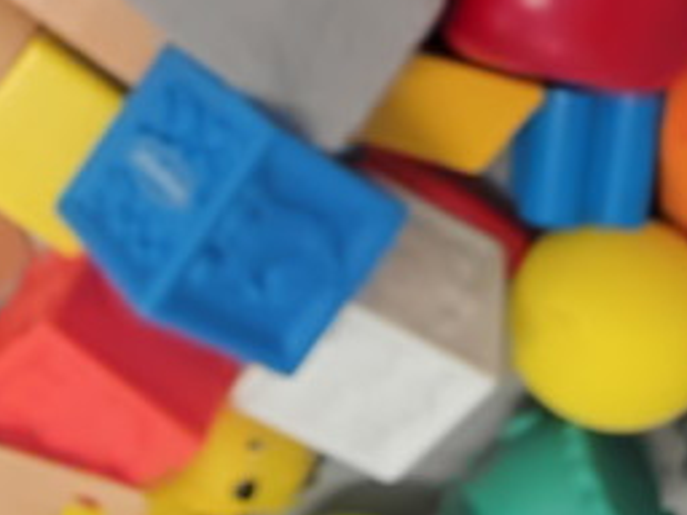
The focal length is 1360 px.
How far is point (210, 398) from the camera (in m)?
0.364
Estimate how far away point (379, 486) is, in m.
0.442
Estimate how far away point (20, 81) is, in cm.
34.7
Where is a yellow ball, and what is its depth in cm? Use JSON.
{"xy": [621, 323], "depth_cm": 37.1}
